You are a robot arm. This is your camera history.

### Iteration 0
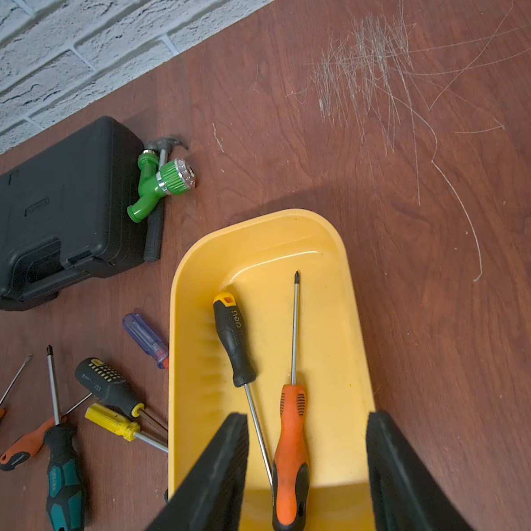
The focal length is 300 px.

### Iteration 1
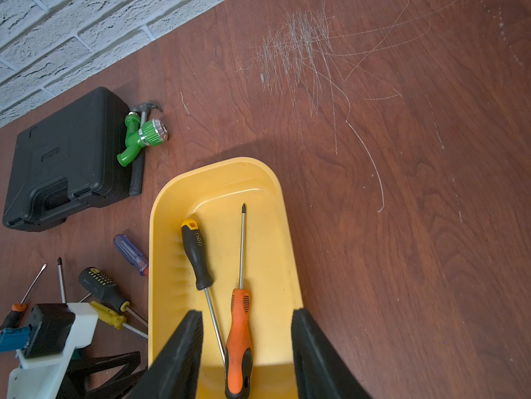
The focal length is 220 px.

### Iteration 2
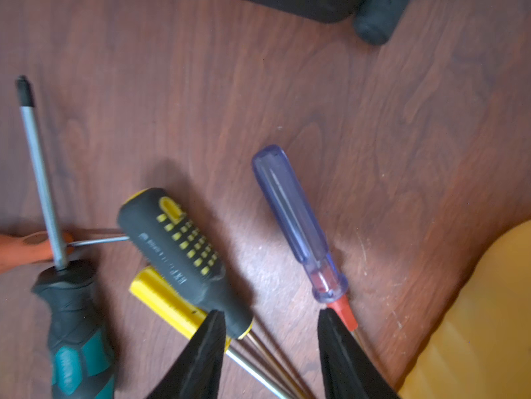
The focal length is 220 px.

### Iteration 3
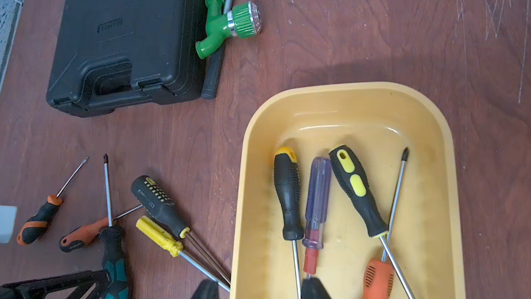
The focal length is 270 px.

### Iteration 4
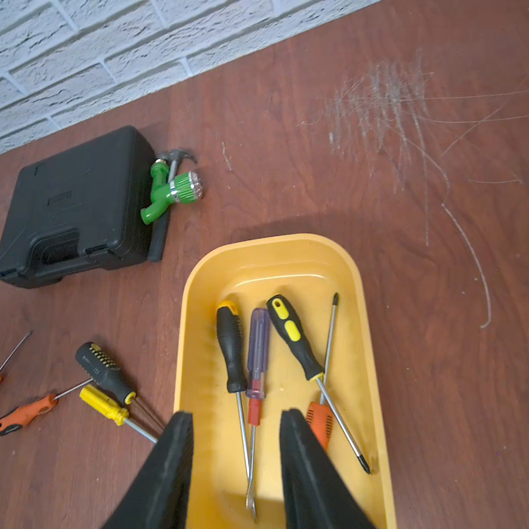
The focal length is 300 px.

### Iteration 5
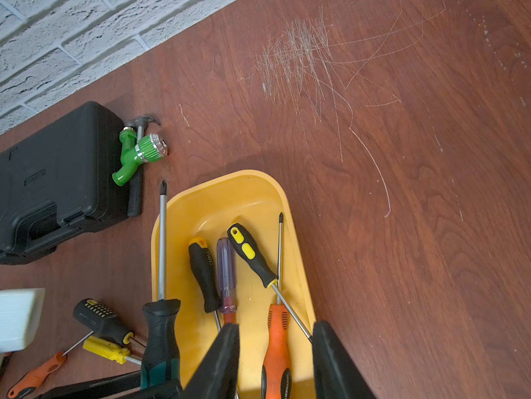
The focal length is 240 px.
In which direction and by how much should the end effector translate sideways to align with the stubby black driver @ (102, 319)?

My estimate is 235 mm to the left.

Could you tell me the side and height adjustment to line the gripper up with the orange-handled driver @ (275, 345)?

You'd go 3 mm to the left and 145 mm down.

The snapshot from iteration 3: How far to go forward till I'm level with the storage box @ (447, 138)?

113 mm forward.

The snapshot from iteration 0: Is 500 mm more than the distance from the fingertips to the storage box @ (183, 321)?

Yes

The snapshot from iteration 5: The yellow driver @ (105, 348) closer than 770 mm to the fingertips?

Yes

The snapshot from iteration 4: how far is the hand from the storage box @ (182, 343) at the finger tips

Approximately 191 mm.

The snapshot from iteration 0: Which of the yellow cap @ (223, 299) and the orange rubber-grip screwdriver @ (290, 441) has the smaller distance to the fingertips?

Closer one's the orange rubber-grip screwdriver.

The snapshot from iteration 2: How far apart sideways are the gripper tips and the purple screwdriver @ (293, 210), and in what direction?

Probably 9 mm to the right.

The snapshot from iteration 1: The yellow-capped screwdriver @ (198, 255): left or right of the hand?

It's left for the yellow-capped screwdriver @ (198, 255).

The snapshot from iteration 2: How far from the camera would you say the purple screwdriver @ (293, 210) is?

114 mm.

